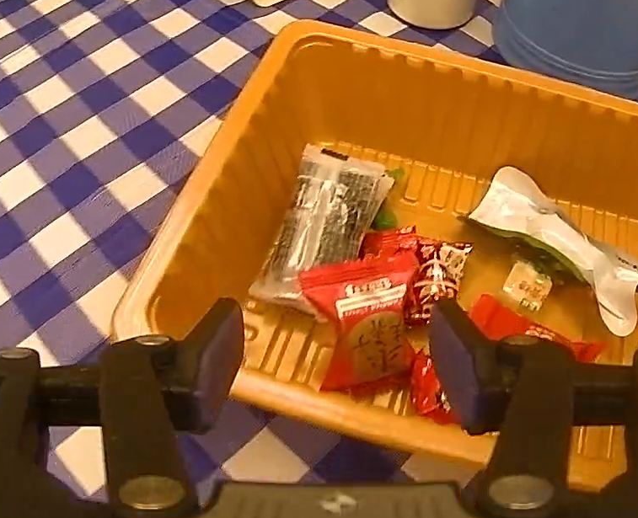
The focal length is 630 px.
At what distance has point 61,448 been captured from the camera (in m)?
0.272

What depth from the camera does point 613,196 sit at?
34.5 centimetres

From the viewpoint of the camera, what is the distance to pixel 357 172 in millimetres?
327

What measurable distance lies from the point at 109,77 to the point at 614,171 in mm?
336

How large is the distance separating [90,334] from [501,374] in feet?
0.814

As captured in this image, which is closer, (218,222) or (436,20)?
(218,222)

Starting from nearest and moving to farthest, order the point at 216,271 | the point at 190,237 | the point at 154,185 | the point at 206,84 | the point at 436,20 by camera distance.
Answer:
the point at 190,237
the point at 216,271
the point at 154,185
the point at 206,84
the point at 436,20

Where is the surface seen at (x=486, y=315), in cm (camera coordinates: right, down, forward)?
(8.2, 2.9, 30.2)

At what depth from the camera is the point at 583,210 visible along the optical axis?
1.160 feet

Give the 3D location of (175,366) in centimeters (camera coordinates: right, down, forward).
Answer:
(-2.4, 1.9, 10.3)

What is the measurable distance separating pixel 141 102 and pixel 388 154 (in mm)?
167

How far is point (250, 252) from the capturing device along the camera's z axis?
1.044 feet

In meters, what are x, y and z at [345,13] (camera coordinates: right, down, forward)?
(0.019, -0.187, 0.452)

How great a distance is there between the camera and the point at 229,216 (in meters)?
0.294

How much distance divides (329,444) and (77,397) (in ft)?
0.660

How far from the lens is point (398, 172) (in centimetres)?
36.1

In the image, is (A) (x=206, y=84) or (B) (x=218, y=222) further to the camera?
(A) (x=206, y=84)

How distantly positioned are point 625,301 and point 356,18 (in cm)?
28.9

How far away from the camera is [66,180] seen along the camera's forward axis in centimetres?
35.6

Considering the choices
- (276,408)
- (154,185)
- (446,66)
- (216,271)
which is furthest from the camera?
(154,185)

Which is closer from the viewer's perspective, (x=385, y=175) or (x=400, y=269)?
(x=400, y=269)

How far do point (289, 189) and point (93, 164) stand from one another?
0.123 m

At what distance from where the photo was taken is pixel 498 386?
102 millimetres
